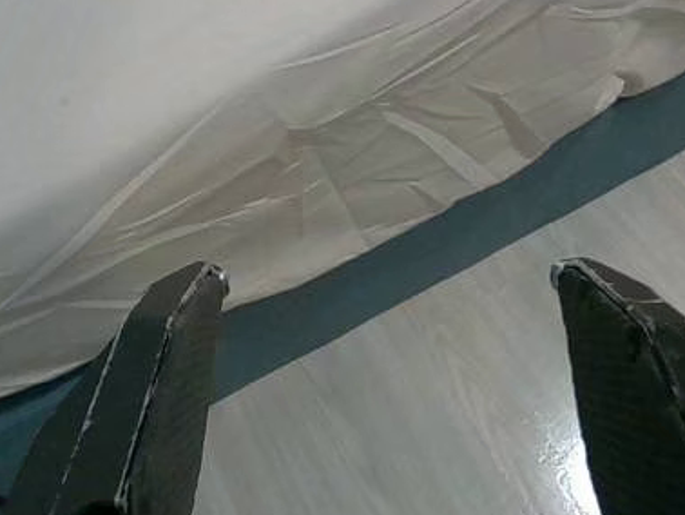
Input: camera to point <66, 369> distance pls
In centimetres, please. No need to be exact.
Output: about 60 centimetres
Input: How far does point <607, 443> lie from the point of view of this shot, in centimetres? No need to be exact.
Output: about 10 centimetres
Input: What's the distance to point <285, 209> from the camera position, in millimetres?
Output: about 555 millimetres
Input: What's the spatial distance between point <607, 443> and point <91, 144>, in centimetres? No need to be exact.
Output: about 44 centimetres
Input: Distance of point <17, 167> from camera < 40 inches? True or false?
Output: true
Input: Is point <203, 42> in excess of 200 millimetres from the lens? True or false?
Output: true
